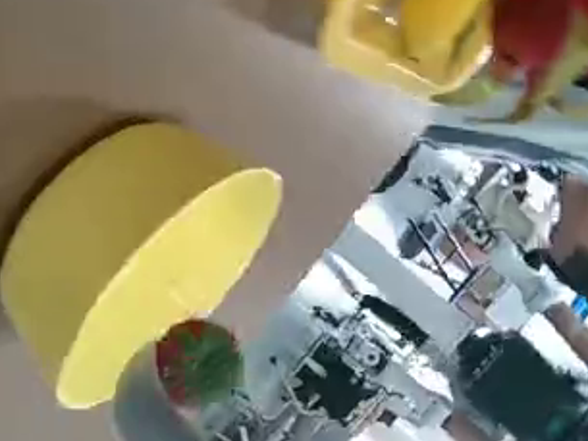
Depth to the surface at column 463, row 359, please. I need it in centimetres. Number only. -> 216.4
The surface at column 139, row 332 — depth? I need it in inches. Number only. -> 12.7
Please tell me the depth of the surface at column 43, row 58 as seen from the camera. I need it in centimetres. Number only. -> 21.8
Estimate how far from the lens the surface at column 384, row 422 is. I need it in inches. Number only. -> 272.3
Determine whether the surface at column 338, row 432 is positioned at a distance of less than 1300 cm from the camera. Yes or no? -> Yes
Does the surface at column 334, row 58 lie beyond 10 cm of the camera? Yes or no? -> Yes
